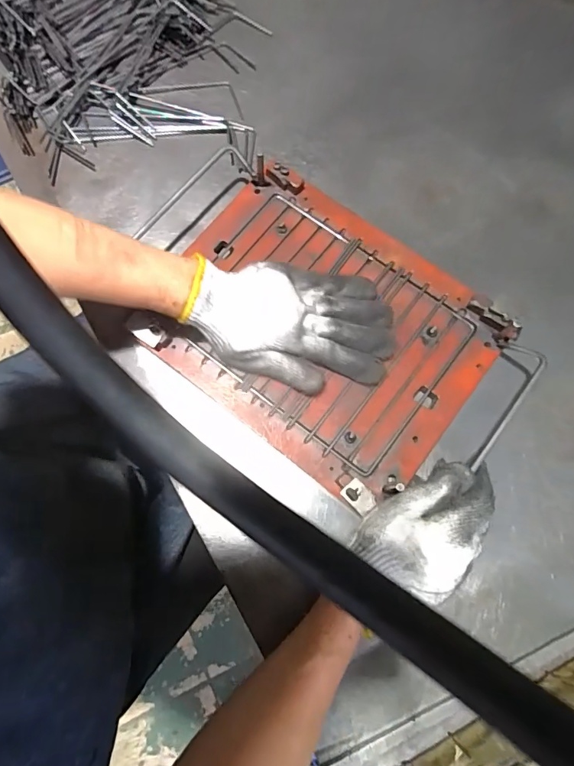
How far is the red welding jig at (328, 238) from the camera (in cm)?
41.6
